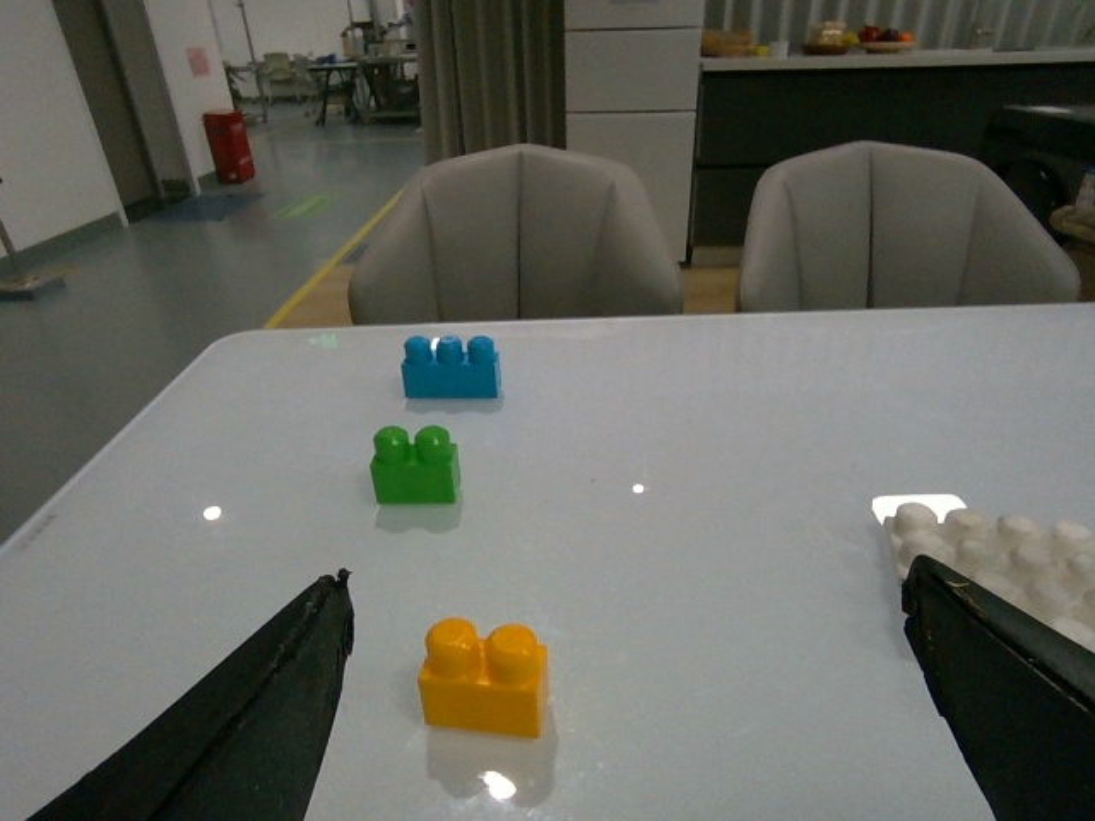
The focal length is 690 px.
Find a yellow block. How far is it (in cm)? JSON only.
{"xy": [481, 685], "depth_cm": 35.1}
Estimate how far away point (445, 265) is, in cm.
105.0
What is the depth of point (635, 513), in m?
0.533
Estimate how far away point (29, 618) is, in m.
0.459
